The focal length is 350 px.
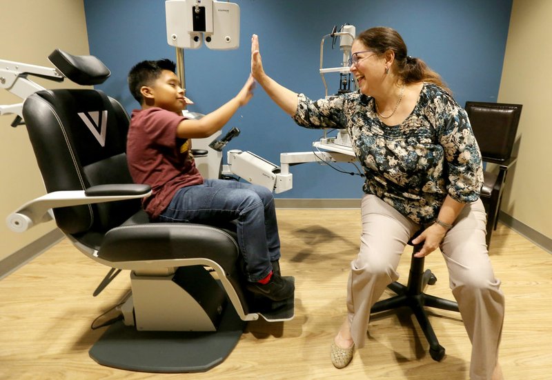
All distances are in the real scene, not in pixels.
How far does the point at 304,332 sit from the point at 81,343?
92 cm

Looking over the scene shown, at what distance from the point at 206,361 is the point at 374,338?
27.6 inches

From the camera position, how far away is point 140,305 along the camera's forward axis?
1403mm

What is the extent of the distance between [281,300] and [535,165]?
211cm

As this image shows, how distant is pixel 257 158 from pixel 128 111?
1223 mm

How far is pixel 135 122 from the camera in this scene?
129 centimetres

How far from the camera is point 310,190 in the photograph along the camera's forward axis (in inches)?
118

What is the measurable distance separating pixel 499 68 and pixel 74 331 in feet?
10.8

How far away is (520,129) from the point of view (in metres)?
2.59

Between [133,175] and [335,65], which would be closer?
[133,175]

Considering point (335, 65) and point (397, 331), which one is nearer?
point (397, 331)

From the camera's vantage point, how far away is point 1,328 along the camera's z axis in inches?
59.6

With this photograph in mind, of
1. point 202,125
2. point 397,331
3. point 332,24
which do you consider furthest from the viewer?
point 332,24

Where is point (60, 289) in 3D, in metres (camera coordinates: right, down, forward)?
(-1.10, 0.51, 1.80)

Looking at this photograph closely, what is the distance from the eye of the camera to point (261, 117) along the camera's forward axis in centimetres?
282

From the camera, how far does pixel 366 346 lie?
57.2 inches

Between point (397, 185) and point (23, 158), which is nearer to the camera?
point (397, 185)

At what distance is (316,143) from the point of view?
2.14 m

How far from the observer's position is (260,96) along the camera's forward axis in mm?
2779

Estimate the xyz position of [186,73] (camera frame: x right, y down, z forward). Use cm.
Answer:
(-69, -89, 271)

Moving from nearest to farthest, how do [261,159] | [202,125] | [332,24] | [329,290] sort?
[202,125], [329,290], [261,159], [332,24]

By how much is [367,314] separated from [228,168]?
1.63m

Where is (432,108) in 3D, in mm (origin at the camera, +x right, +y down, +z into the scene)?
(557, -289, 1252)
